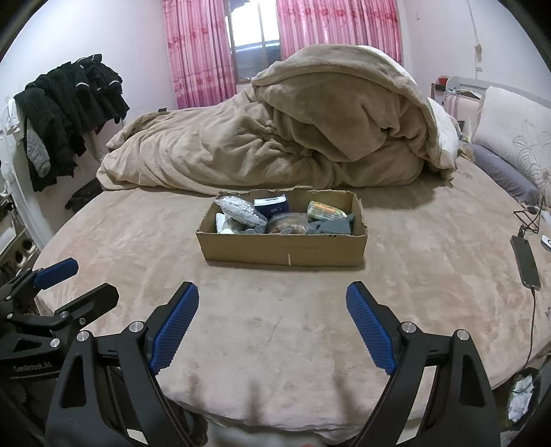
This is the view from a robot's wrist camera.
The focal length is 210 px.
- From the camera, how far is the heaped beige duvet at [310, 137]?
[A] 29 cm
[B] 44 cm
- B
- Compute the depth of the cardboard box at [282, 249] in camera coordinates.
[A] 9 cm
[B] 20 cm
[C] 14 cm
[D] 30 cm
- D
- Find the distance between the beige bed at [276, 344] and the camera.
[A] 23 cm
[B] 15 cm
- A
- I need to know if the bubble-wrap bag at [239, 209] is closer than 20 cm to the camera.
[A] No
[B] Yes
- A
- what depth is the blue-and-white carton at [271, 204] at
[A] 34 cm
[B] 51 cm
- A
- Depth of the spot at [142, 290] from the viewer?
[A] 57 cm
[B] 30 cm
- B
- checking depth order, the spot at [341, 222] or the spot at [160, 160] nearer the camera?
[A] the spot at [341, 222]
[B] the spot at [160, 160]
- A
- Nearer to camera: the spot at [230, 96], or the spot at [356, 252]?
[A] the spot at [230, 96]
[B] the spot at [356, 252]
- B
